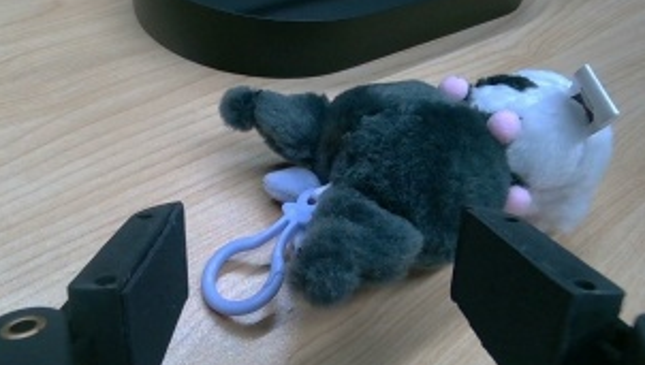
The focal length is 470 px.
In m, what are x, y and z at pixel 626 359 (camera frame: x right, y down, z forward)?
(0.042, 0.025, 0.067)

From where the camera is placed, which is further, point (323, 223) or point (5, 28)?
point (5, 28)

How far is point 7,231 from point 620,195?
0.806 feet

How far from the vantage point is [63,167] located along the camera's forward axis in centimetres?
16.9

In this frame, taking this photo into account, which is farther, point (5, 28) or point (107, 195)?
point (5, 28)

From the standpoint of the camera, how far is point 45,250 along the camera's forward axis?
143mm

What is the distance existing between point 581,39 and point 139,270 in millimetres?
338

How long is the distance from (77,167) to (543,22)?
30.9 cm

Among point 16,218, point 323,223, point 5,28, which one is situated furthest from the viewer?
point 5,28

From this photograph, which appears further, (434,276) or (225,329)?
(434,276)

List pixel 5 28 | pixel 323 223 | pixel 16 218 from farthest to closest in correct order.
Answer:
1. pixel 5 28
2. pixel 16 218
3. pixel 323 223

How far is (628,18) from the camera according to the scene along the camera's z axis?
0.364 m

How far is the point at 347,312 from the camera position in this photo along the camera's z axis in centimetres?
14.9

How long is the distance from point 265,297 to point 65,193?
0.086 metres

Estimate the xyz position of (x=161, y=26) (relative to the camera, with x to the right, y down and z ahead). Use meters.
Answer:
(-0.081, -0.078, 0.229)

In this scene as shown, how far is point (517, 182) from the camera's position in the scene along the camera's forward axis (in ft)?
0.530

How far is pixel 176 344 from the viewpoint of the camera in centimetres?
13.0

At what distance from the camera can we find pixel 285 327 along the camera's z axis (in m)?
0.141

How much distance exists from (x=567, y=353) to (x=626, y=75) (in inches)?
11.15

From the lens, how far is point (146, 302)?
0.235 ft

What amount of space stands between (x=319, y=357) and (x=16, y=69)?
0.187m

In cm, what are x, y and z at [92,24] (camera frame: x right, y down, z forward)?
(-12.2, -8.4, 23.8)

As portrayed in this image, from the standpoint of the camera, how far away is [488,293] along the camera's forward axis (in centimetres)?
9.0
